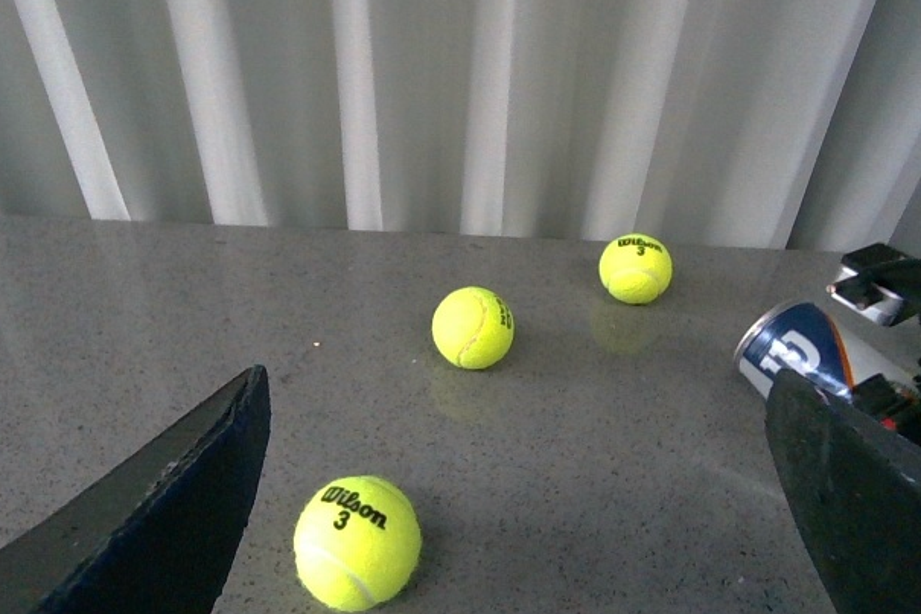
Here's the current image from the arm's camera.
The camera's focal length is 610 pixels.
Getting the tennis ball at (358,534) to the can at (798,338) means moving it which way on screen, right or left?
1. left
2. right
2
Determine whether the can at (798,338) is down or up from the tennis ball at (358,534) in the image.
1. down
2. up
2
